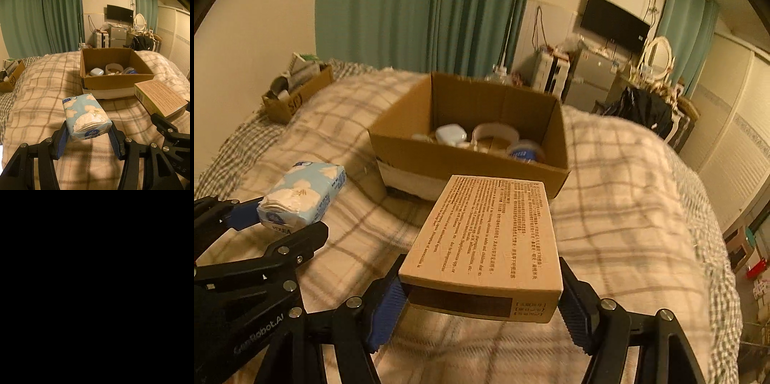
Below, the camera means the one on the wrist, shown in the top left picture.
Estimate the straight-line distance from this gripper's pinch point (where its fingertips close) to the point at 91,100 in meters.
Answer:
0.035

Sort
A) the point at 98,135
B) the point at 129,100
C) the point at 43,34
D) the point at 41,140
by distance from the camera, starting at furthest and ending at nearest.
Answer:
the point at 43,34, the point at 129,100, the point at 41,140, the point at 98,135

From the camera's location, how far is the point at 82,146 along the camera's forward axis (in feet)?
0.444

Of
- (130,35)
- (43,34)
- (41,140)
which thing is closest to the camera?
(41,140)

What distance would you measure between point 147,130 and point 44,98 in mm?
283

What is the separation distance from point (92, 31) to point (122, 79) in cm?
226.0

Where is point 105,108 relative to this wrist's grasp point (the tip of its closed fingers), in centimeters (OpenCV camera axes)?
(4.4, 0.0, 15.1)

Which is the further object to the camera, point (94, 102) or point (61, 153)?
point (94, 102)

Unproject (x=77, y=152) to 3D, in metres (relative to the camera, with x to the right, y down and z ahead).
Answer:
(-0.027, 0.094, 0.124)

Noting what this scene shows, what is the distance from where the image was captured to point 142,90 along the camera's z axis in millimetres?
152

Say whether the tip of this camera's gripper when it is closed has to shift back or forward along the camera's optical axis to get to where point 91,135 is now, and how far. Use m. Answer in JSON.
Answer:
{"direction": "back", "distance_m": 0.037}

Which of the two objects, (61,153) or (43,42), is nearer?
(61,153)

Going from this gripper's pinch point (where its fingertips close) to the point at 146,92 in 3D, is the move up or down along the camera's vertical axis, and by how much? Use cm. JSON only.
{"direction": "up", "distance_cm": 4.6}

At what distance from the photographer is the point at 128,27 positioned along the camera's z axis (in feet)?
5.842

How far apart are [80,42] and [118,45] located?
0.936 metres

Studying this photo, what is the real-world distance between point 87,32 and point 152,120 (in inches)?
94.50

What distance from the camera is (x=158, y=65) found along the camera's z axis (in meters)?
0.354

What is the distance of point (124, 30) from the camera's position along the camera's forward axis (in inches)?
63.55

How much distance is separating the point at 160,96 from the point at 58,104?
22.4 centimetres

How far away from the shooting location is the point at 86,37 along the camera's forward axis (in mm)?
1962

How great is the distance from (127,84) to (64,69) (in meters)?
0.250

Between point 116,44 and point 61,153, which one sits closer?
point 61,153

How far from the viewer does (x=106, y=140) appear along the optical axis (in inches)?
6.35

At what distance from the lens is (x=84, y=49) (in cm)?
32.0

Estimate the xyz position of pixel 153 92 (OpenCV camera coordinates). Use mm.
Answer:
(108, -7, 139)

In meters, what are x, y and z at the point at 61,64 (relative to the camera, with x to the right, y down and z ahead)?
(-0.152, -0.145, 0.378)

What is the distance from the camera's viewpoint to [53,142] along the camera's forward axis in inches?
2.61
